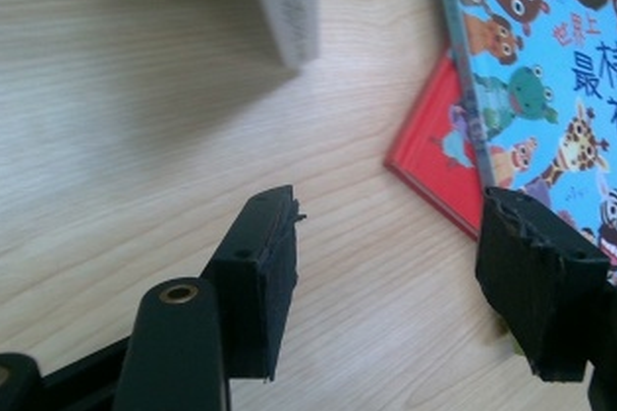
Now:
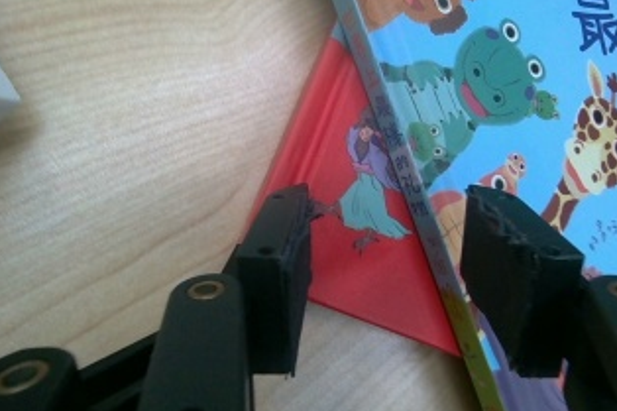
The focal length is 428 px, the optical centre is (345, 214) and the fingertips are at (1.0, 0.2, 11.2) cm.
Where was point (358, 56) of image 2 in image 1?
[461, 67]
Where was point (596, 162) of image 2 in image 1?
[575, 154]
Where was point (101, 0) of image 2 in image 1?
[340, 16]
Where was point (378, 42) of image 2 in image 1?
[473, 61]
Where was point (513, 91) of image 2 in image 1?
[536, 103]
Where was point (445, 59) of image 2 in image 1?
[504, 78]
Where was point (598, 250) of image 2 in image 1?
[570, 202]
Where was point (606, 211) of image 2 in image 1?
[577, 183]
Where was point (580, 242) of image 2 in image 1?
[559, 196]
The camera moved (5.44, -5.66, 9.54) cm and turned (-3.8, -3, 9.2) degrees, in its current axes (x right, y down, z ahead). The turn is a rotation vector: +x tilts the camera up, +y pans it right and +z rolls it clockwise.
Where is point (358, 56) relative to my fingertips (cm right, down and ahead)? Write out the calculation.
In image 1: (461, 67)
Lens distortion: small
Corrected for the turn = (461, 67) rotated by (3.8, 3, -9.2) degrees = (460, 13)
Shift in x = 460 - 358 = 102 px
Pixels from centre = 460 - 345 = 115 px
Depth = (focal length × move right - pixels from centre × move ahead) / shift = (428 × 5.44 - 115 × 9.54) / 102 = (2328.32 - 1097.1) / 102 = 1231.22 / 102 = 12.1 cm
Right of the camera = (x - centre x) × depth / focal length = (358 - 345) × 12.1 / 428 = 0.4 cm
Down from the camera = (y - centre y) × depth / focal length = (56 - 214) × 12.1 / 428 = -4.5 cm
From the fingertips = (right, down, depth) - fingertips = (0.4, -4.5, 12.1) - (1.0, 0.2, 11.2) = (-0.6, -4.7, 0.9) cm
Between the fingers? no
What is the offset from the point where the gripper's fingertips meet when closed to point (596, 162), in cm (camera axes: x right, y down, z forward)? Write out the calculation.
In image 1: (575, 154)
Lens distortion: small
Corrected for the turn = (575, 154) rotated by (3.8, 3, -9.2) degrees = (593, 83)
Shift in y = 83 - 162 = -79 px
Pixels from centre = 83 - 214 = -131 px
Depth = (focal length × move down - pixels from centre × move ahead) / shift = (428 × (-5.66) - (-131) × 9.54) / (-79) = (-2422.48 - (-1249.74)) / (-79) = -1172.74 / (-79) = 14.8 cm
Right of the camera = (x - centre x) × depth / focal length = (596 - 345) × 14.8 / 428 = 8.7 cm
Down from the camera = (y - centre y) × depth / focal length = (162 - 214) × 14.8 / 428 = -1.8 cm
From the fingertips = (right, down, depth) - fingertips = (8.7, -1.8, 14.8) - (1.0, 0.2, 11.2) = (7.7, -2.0, 3.6) cm
Between the fingers? no
